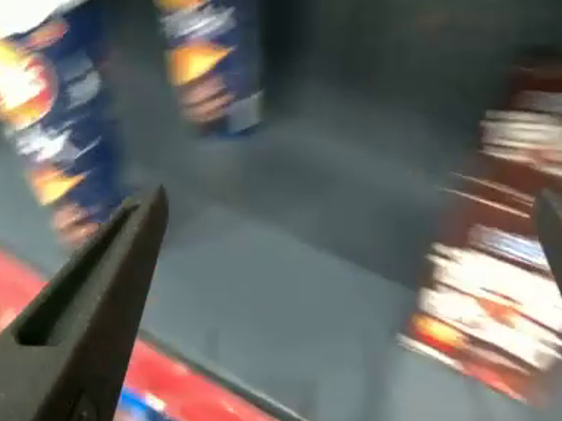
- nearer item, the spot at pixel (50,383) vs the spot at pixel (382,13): the spot at pixel (50,383)
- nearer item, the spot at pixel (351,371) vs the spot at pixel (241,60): the spot at pixel (351,371)
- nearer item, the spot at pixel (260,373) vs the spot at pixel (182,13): the spot at pixel (260,373)
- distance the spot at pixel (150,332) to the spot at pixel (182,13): 0.259m
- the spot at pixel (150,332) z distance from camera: 0.334m
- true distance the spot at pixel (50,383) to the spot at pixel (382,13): 0.431m
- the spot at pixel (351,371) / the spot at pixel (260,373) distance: 0.059m
